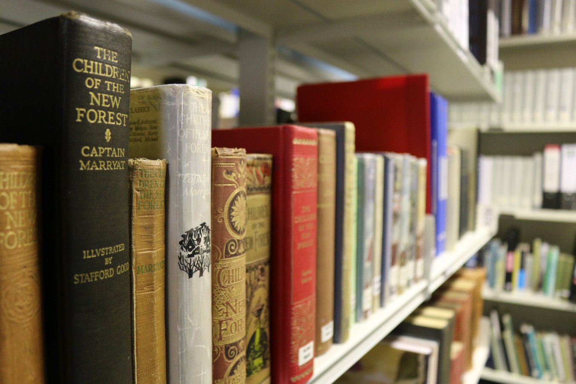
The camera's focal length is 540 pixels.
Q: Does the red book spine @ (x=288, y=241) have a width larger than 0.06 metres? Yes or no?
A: no
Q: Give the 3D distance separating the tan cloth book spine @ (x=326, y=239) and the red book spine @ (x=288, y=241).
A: about 0.058 metres
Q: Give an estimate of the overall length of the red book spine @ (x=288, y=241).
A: about 0.203 metres
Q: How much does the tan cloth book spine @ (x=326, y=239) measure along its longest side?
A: about 0.193 metres
